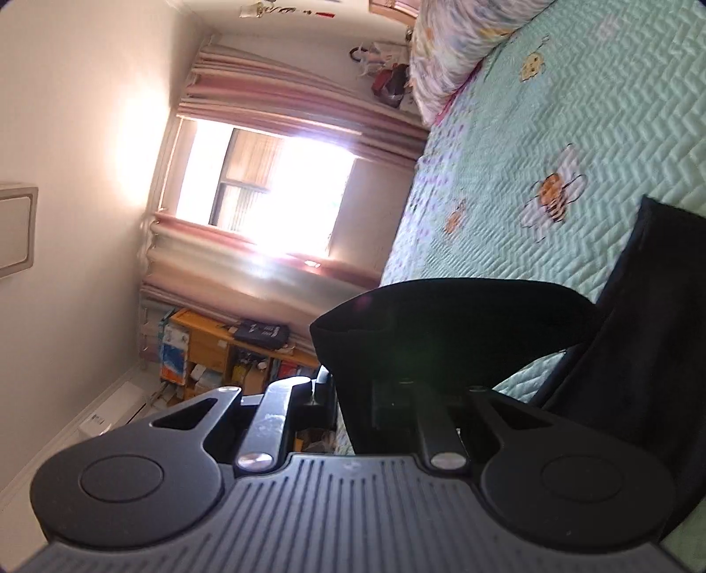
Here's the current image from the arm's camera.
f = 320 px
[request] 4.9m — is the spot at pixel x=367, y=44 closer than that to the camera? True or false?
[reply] true
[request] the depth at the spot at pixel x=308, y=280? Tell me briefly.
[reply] Roughly 2.66m from the viewpoint.
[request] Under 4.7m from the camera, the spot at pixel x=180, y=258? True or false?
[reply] true
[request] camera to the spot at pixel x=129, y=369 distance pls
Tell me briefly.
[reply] Roughly 2.76m from the viewpoint.
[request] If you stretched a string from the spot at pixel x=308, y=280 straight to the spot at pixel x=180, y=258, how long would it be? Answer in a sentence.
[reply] The distance is about 1.20m.
